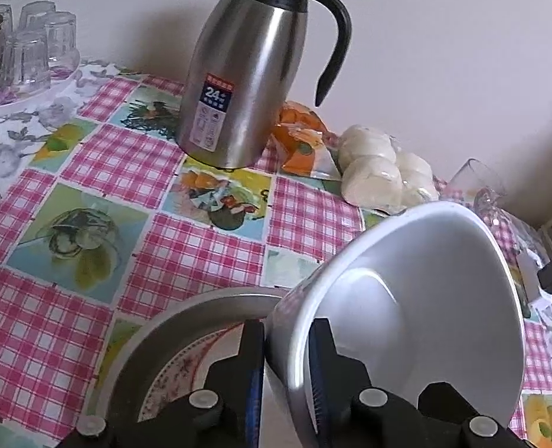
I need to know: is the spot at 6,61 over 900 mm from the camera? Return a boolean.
false
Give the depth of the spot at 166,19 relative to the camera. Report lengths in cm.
about 50.9 cm
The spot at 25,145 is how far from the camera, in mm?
about 362 mm
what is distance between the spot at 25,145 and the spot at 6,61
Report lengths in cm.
about 14.7 cm
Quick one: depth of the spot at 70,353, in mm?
about 242 mm
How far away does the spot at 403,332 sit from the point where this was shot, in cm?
about 16.5 cm
